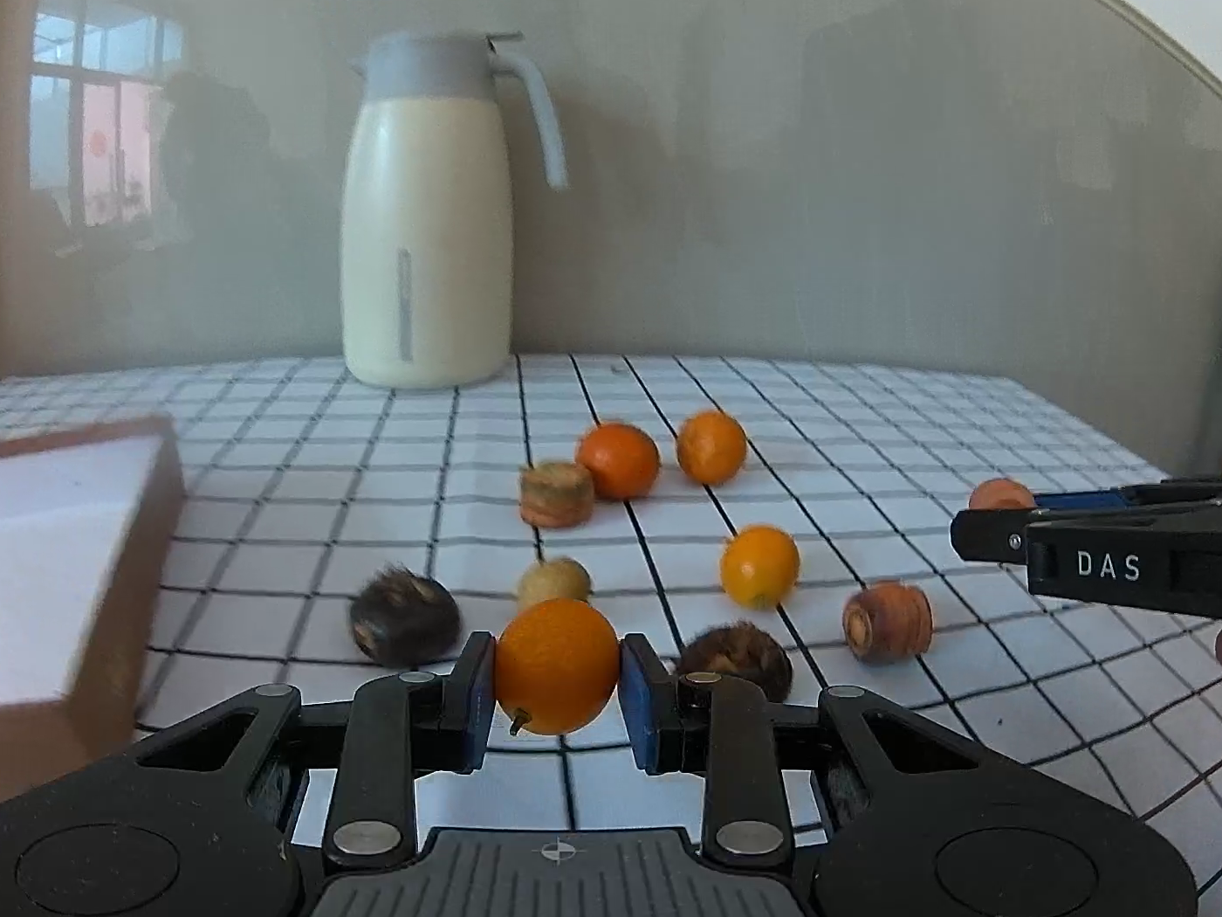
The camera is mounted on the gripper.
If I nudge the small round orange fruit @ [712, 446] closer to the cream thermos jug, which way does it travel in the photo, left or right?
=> left
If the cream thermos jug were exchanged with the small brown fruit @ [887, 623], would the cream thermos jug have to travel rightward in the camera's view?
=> yes
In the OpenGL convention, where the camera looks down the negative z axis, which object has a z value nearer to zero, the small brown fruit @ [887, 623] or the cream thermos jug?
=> the small brown fruit
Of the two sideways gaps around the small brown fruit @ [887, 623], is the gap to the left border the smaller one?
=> no
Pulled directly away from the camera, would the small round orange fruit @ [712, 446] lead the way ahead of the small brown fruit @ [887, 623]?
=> yes
